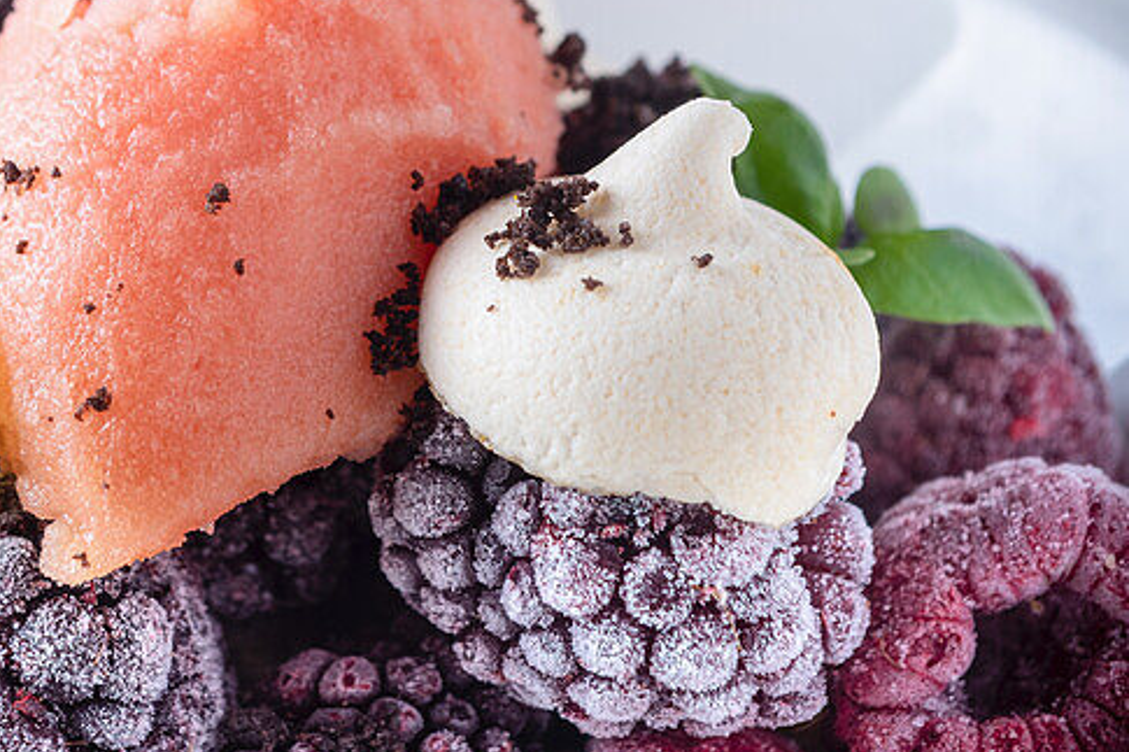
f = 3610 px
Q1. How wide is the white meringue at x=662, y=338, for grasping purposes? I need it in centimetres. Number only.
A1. 2.7

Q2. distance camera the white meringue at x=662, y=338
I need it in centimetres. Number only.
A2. 21.5

